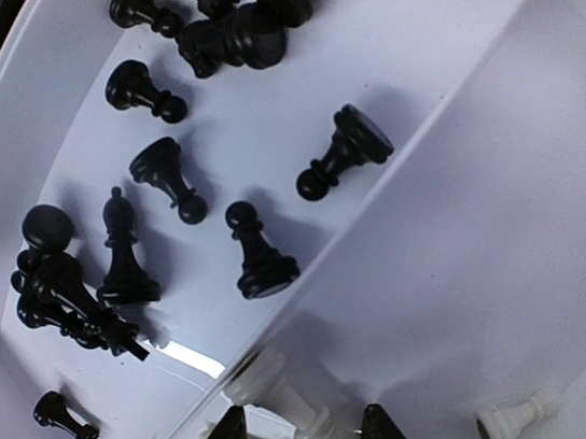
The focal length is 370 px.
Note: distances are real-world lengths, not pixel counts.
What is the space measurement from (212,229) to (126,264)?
2.9 centimetres

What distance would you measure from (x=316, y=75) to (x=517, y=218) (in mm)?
62

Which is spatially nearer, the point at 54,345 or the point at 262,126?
the point at 262,126

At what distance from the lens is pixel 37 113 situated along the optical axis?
0.316 ft

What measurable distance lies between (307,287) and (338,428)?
0.042 metres

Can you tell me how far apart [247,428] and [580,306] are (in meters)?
0.104

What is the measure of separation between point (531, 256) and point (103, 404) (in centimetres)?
15.5

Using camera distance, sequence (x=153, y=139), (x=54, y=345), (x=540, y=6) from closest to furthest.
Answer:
(x=540, y=6)
(x=153, y=139)
(x=54, y=345)

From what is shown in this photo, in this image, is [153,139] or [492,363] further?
[153,139]

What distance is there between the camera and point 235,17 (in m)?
0.080

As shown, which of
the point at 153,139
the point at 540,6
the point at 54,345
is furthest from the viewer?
the point at 54,345

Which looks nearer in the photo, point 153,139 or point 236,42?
point 236,42

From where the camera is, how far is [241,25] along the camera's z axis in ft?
0.258

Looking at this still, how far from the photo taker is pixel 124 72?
9.0 cm

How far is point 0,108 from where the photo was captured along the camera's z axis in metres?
0.082

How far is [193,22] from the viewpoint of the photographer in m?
0.091

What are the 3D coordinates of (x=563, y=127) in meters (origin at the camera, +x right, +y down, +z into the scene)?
(0.068, -0.024, 0.073)

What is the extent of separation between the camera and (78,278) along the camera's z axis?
0.353ft

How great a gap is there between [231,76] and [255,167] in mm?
27

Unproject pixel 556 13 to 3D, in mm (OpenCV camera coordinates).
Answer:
(70, -56, 69)

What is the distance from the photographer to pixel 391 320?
0.089 metres

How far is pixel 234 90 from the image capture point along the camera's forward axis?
0.095 meters

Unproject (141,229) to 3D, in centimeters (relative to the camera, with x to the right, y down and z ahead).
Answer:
(-4.6, 0.3, 10.6)
